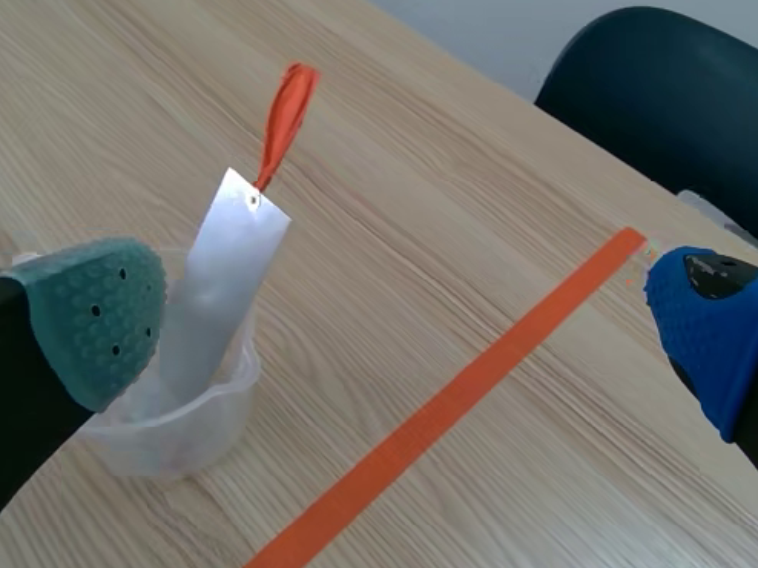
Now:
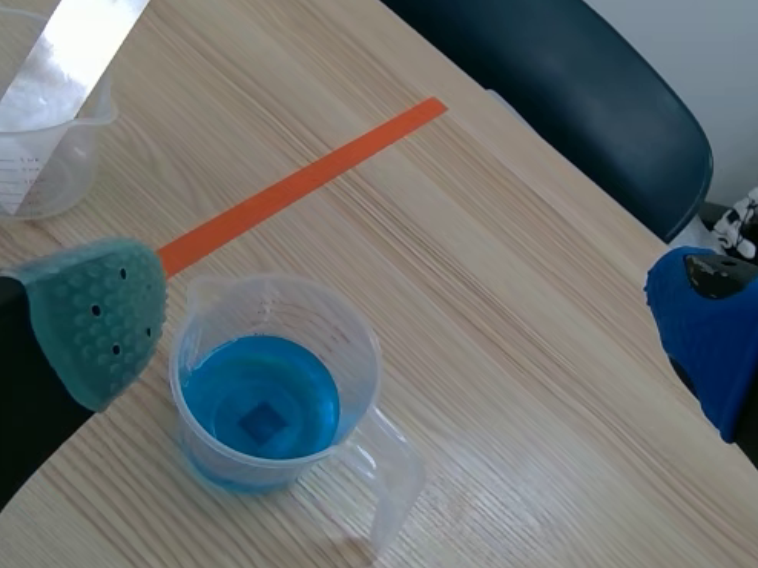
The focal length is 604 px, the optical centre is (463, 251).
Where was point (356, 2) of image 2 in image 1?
[523, 122]
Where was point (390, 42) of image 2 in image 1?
[567, 164]
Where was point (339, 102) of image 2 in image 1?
[517, 254]
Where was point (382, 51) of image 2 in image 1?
[559, 178]
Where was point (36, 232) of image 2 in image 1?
[188, 487]
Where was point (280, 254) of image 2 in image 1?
[463, 482]
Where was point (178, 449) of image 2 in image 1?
out of view
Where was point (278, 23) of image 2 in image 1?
[440, 167]
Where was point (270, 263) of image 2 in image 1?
[453, 498]
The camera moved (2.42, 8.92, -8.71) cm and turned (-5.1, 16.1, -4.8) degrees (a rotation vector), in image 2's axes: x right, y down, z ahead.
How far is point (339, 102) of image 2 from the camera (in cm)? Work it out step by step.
Same point in image 1: (517, 254)
Lens distortion: small
Without the rotation = (517, 254) rotated by (5.1, -16.1, 4.8) degrees = (348, 197)
Disparity in y = 197 - 102 = 95 px
Pixels from centre = 197 - 251 = -54 px
Depth = (focal length * move down - pixels from centre * move ahead) / disparity = (604 * 8.92 - (-54) * (-8.71)) / 95 = (5387.68 - 470.34) / 95 = 4917.34 / 95 = 51.8 cm
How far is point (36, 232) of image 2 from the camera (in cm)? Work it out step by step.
Same point in image 1: (188, 487)
Lens distortion: too large to triangulate
Depth by eye: about 34.2 cm
